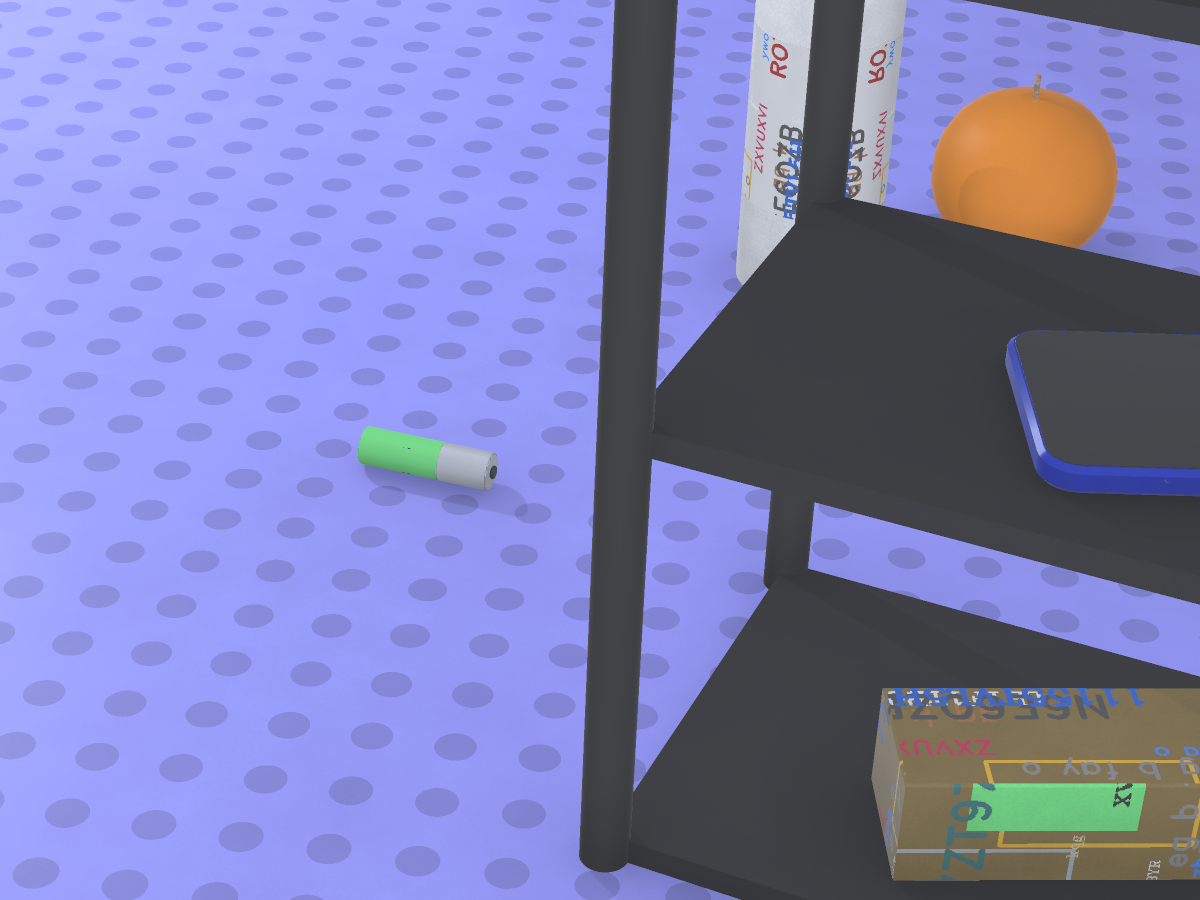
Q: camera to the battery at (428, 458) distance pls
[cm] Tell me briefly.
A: Around 88.2 cm.
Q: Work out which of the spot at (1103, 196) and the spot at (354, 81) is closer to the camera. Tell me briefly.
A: I'd say the spot at (1103, 196).
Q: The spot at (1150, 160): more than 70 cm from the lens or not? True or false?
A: true
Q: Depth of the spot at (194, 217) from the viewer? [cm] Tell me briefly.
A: Its depth is about 106.1 cm.
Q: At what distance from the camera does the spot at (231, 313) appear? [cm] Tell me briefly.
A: 99.0 cm, roughly.
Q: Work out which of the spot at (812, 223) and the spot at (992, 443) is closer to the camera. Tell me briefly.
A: I'd say the spot at (992, 443).
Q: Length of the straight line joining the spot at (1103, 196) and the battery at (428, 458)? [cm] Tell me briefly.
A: About 32.5 cm, straight-line.
